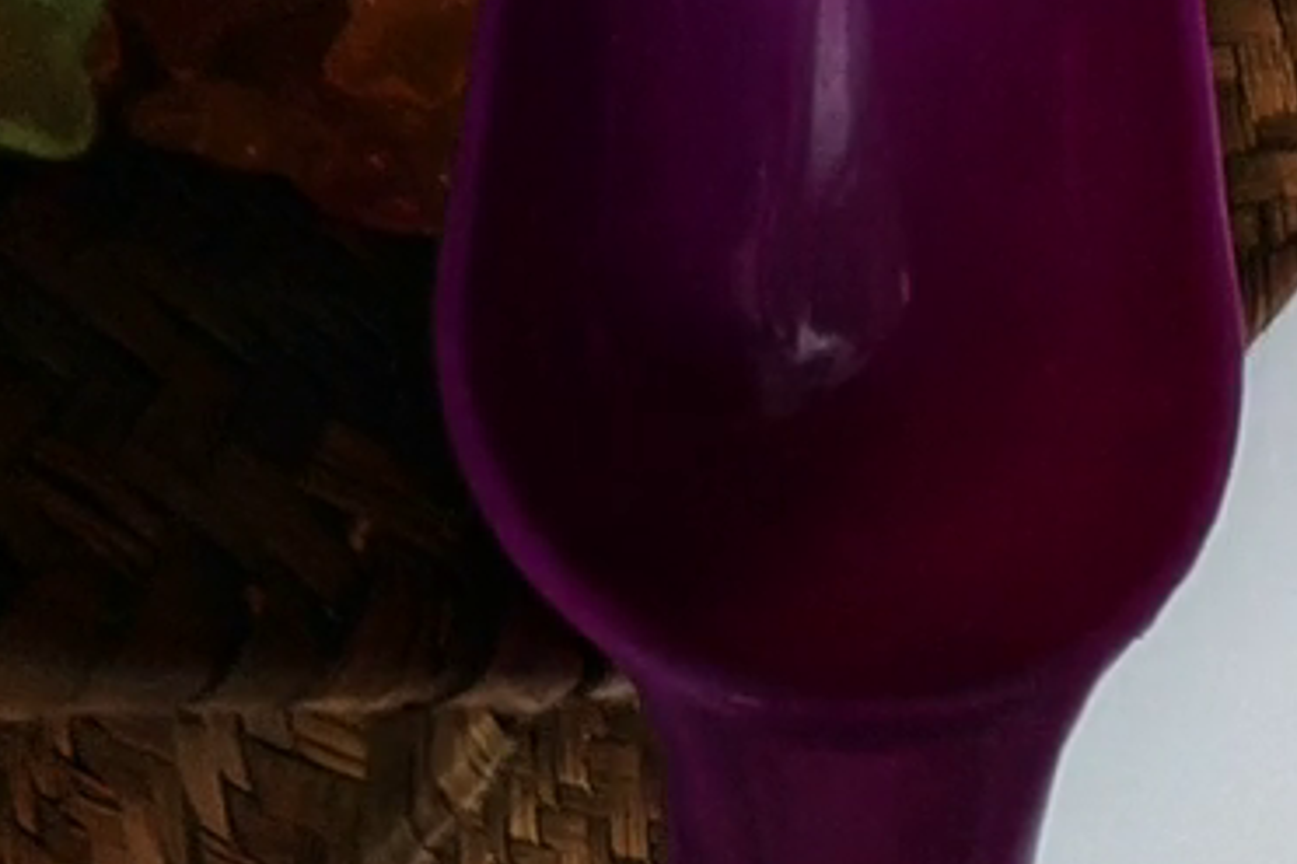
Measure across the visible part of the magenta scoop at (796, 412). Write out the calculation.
Real span ≈ 5.1 cm
Endpoints: (442, 412), (1239, 412)
Apparent span = 1239 − 442 = 797 px
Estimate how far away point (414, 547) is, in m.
0.09
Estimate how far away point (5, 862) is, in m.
0.13
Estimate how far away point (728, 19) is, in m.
0.10
